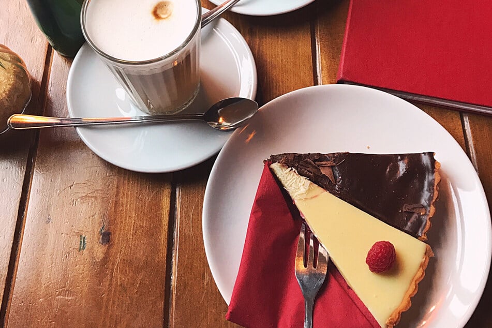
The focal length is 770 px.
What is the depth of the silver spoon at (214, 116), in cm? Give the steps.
Opposite edges: (12, 129), (257, 110)
Real size parallel to the image plane ~ 18.5 cm
Size in the image = sqrt((257 - 12)**2 + (129 - 110)**2) = 246 px
Depth = focal length * real size / size in the image = 770 * 18.5 / 246 = 57.9 cm
